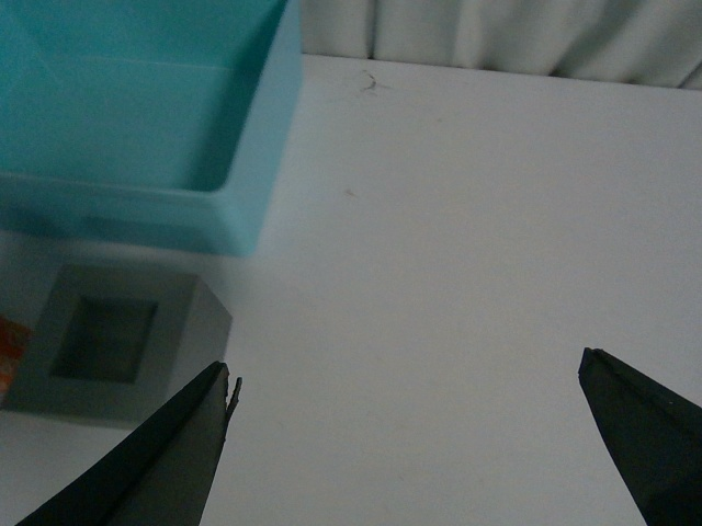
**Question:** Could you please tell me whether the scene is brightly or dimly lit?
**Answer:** The scene is dimly lit.

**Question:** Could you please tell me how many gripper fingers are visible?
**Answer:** Two gripper fingers are visible.

**Question:** What's the camera's distance to point (279, 192)?
**Answer:** Approximately 15.8 inches

**Question:** Going by depth from the camera, is the rectangular-recess cube near (111, 343) the nearer one relative to point (601, 413)?
**Answer:** Nope

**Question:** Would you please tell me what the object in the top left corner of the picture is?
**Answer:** It is an open, light blue or turquoise plastic bin.

